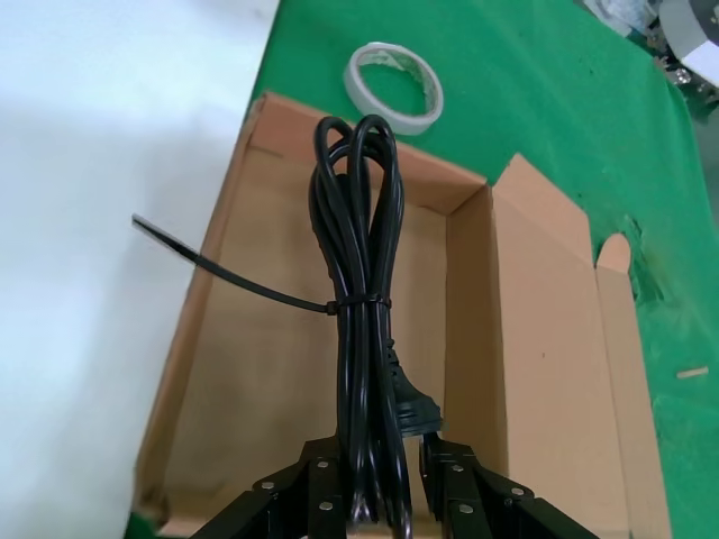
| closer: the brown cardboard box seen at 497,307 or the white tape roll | The brown cardboard box |
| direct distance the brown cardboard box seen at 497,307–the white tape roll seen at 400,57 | 251 mm |
